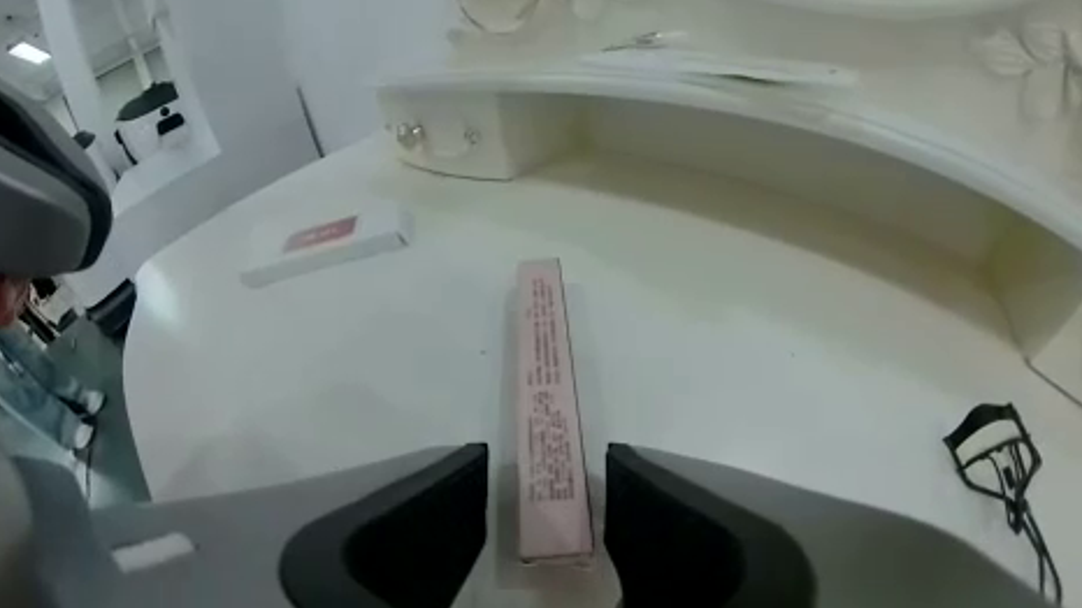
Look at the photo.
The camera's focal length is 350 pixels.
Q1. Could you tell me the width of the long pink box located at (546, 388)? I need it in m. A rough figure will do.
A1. 0.02 metres.

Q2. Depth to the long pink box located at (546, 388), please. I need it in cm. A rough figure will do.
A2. 11 centimetres.

